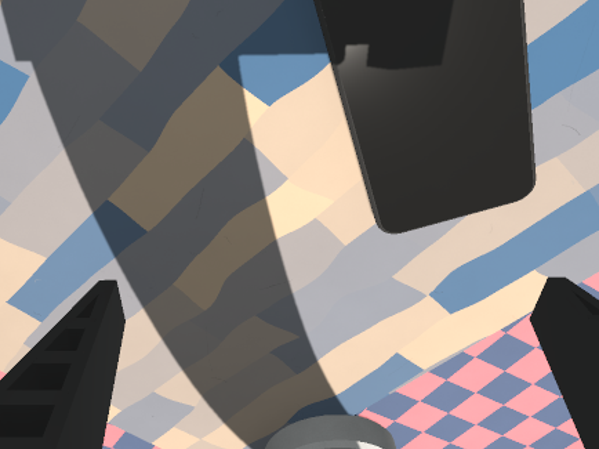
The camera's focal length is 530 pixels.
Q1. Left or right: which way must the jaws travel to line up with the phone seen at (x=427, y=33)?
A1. right

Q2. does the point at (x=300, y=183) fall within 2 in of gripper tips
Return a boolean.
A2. false

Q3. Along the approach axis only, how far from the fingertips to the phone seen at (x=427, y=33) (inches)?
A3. approx. 4.2 in

